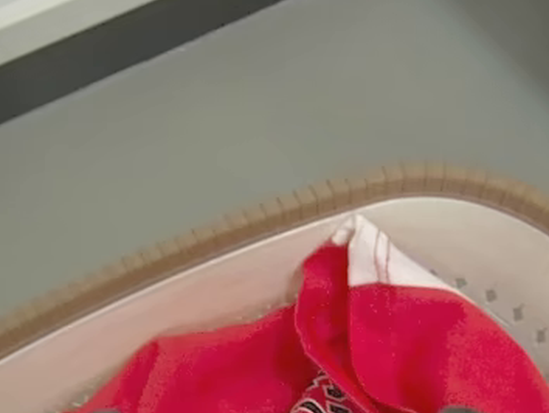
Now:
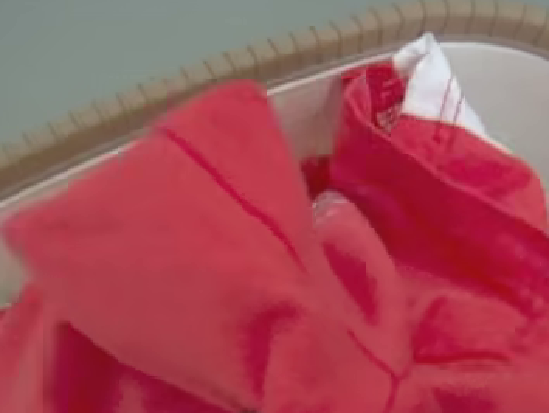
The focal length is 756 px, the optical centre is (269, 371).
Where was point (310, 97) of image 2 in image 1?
[297, 244]
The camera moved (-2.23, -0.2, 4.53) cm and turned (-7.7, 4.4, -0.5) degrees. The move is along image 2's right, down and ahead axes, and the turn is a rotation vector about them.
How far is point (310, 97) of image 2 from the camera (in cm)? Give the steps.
Same point in image 1: (297, 244)
Lens distortion: small
With the camera's turn undone = (297, 244) rotated by (7.7, -4.4, 0.5) degrees = (240, 136)
Disparity in x = 240 − 310 = -70 px
Pixels from centre = 240 − 269 = -29 px
Depth = (focal length × move right − pixels from centre × move ahead) ÷ disparity = (756 × (-2.23) − (-29) × 4.53) ÷ (-70) = (-1685.88 − (-131.37)) ÷ (-70) = -1554.51 ÷ (-70) = 22.2 cm
